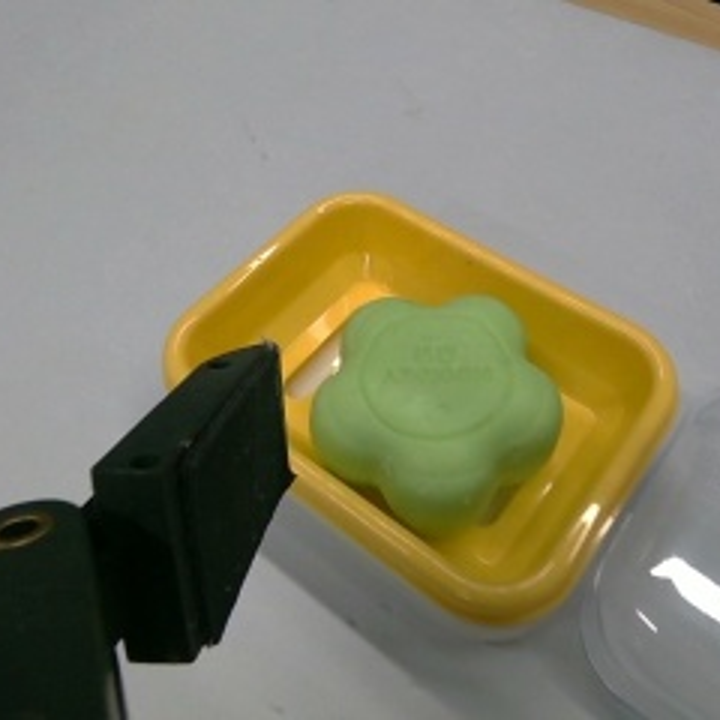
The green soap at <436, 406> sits 16.5 centimetres from the camera.
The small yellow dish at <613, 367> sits 19.1 centimetres from the camera.
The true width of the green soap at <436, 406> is 6.5 centimetres.
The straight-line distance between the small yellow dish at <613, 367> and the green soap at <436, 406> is 5.8 centimetres.
